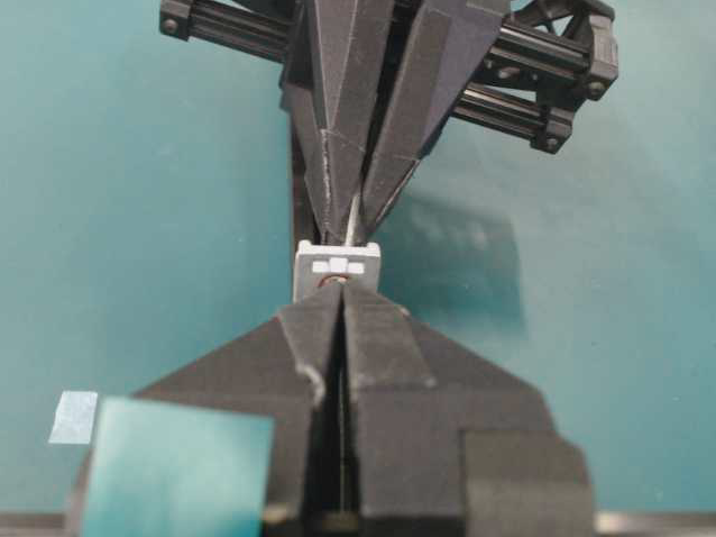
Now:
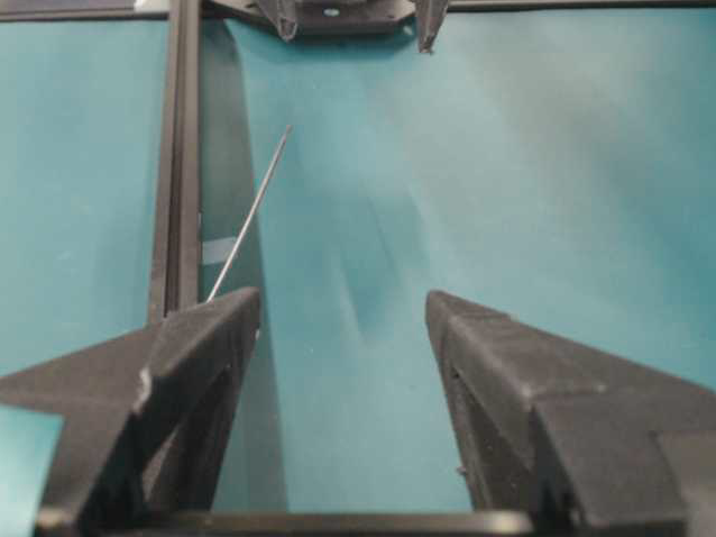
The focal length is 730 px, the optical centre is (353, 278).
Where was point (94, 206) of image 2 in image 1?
[186, 90]
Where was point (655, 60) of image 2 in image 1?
out of view
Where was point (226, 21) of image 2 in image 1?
out of view
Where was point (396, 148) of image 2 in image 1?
hidden
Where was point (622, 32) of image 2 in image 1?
out of view
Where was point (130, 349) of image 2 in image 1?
on the gripper
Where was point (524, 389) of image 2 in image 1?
on the gripper
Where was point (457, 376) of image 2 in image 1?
on the gripper
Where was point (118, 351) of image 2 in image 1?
on the gripper
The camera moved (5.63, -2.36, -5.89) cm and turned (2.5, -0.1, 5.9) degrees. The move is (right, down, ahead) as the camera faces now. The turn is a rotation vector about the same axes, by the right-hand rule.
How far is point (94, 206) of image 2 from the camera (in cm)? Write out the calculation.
Match in image 1: (186, 90)
Lens distortion: small
Corrected for the turn = (186, 90) rotated by (-2.5, 0.1, -5.9) degrees = (172, 141)
Parallax in x = 172 - 94 = 78 px
Pixels from centre = 172 - 353 = -181 px
Depth = (focal length × move right - pixels from centre × move ahead) / parallax = (730 × 5.63 - (-181) × (-5.89)) / 78 = (4109.9 - 1066.09) / 78 = 3043.81 / 78 = 39.0 cm
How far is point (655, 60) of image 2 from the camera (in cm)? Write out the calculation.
Match in image 1: out of view, so can't triangulate
Depth ≈ 54.9 cm
